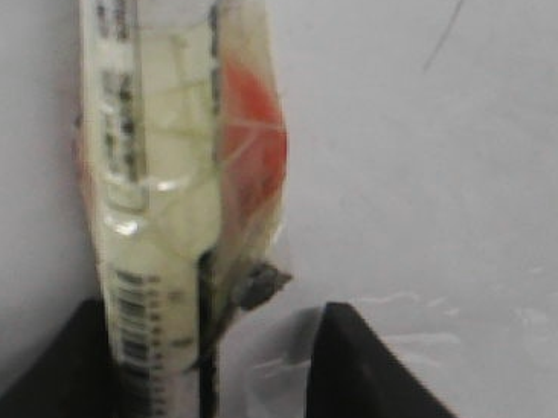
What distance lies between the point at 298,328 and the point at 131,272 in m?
0.046

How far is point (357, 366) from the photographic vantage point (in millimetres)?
96

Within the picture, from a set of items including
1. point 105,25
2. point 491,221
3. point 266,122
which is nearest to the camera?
point 105,25

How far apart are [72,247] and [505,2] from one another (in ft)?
0.248

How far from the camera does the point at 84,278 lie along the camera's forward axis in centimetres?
11.7

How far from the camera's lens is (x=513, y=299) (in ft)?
0.449

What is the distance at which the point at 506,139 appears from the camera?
124mm

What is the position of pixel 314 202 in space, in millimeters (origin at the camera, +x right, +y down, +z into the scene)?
(6, -1, 119)

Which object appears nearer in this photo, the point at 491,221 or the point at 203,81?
the point at 203,81

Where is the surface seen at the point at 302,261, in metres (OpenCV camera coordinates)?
(0.004, 0.008, 0.122)

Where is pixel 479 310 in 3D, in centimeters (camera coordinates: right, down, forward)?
(3.4, 1.7, 13.6)

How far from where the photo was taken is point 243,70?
97 millimetres

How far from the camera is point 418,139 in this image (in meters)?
0.121

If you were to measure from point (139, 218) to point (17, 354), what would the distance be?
0.163 feet

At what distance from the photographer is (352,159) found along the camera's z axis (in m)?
0.119

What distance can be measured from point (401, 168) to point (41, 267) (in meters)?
0.058

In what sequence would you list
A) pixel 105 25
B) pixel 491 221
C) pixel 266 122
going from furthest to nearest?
pixel 491 221
pixel 266 122
pixel 105 25

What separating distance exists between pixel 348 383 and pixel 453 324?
0.149 feet

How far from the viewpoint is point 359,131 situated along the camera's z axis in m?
0.117

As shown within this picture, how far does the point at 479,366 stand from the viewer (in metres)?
0.142

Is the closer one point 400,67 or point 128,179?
point 128,179

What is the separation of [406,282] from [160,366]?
50 millimetres

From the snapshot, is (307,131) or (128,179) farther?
(307,131)
